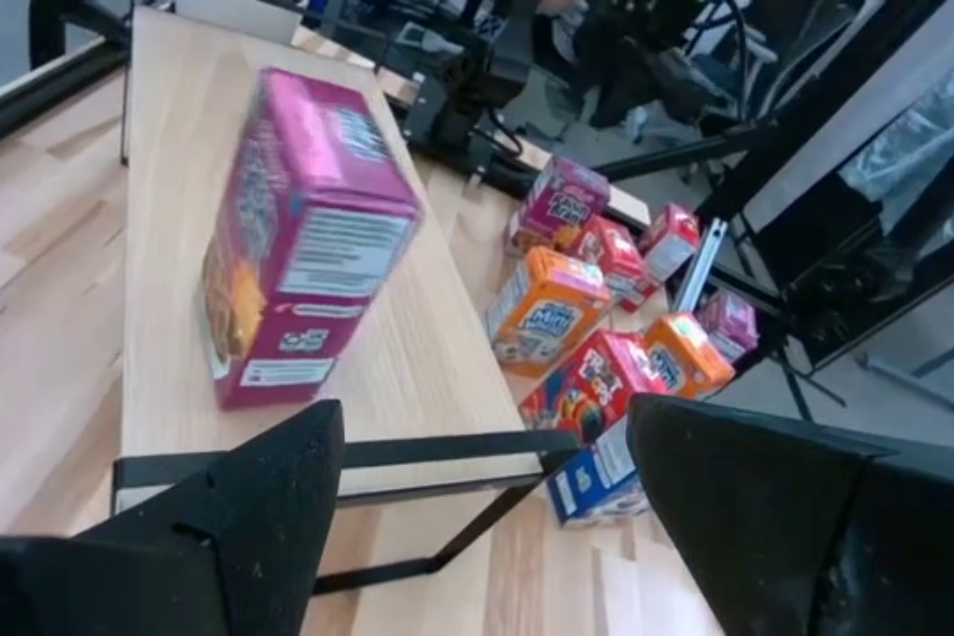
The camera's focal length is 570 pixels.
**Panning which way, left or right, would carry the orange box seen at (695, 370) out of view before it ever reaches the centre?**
left

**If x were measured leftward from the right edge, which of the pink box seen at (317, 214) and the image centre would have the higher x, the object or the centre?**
the object

